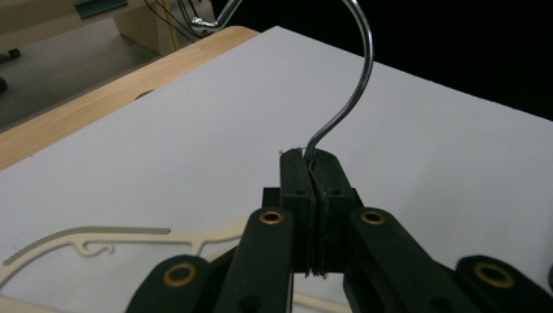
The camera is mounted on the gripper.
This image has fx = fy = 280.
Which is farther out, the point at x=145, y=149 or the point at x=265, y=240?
the point at x=145, y=149
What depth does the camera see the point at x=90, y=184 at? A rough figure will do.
0.26 m
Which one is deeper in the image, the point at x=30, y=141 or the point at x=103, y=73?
the point at x=103, y=73
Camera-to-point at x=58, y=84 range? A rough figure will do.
1.44 m
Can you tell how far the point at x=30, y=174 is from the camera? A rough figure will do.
0.27 m
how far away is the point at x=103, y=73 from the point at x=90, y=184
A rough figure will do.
1.53 m
